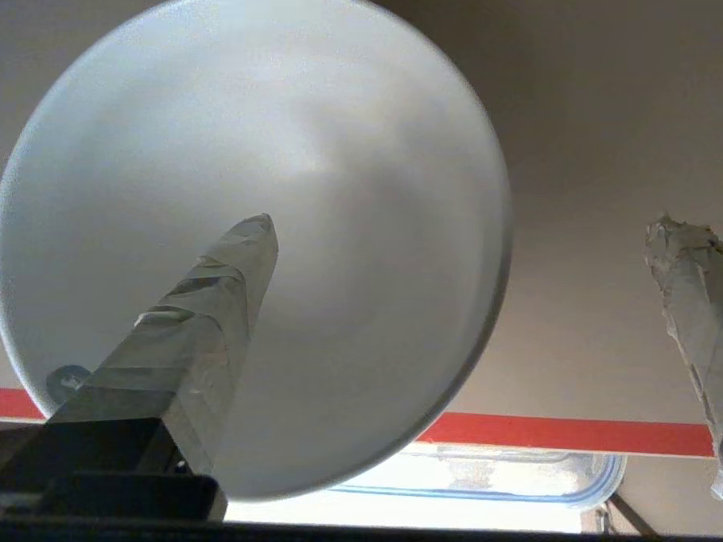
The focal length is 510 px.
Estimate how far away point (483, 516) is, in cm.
33.7
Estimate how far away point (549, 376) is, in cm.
16.4
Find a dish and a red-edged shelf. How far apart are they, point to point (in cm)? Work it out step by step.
Dish: pixel (328, 167), depth ~ 16.3 cm
Red-edged shelf: pixel (589, 434), depth ~ 16.1 cm
Offset across the image ~ 11.8 cm
Depth offset = 16.3 - 16.1 = 0.2 cm
Total distance = sqrt(offset across the image**2 + depth offset**2) = sqrt(11.8**2 + 0.2**2) = 11.8 cm
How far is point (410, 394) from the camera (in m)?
0.118
